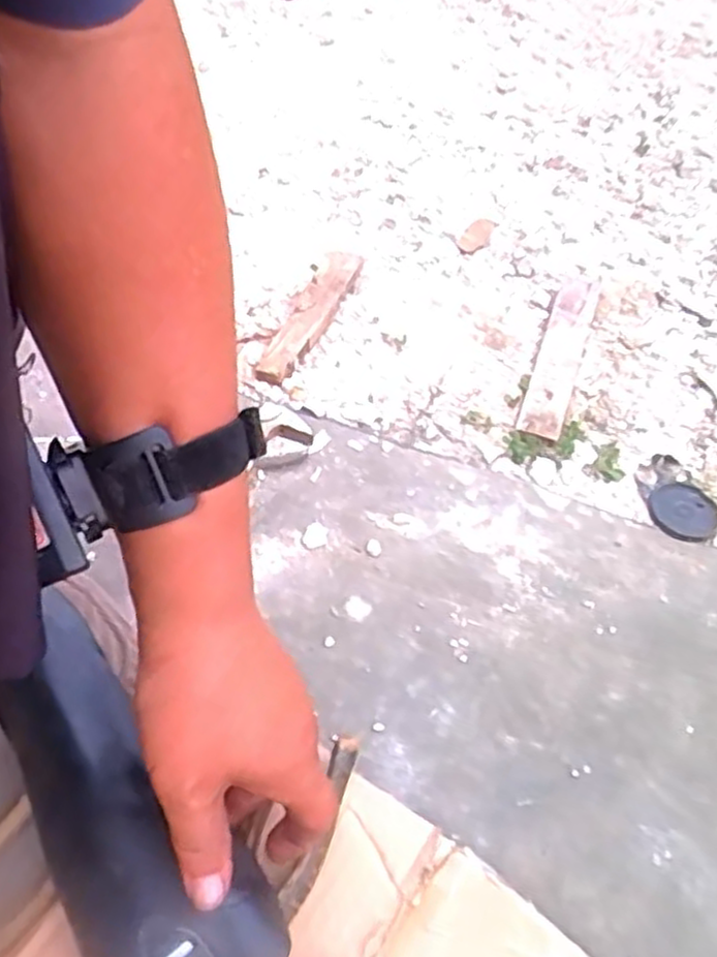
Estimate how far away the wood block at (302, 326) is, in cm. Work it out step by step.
Edge pixels: (351, 253), (267, 382)
Actual size ≈ 15.4 cm
Size in pixels = √((351 - 267)² + (382 - 253)²) = 154 px
Focal length ≈ 760 px
Depth = focal length · actual size / size in pixels = 760 · 15.4 / 154 = 76.0 cm
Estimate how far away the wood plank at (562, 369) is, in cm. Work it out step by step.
Edge pixels: (584, 278), (534, 436)
Actual size ≈ 16.4 cm
Size in pixels = √((584 - 534)² + (436 - 278)²) = 166 px
Depth = focal length · actual size / size in pixels = 760 · 16.4 / 166 = 75.1 cm
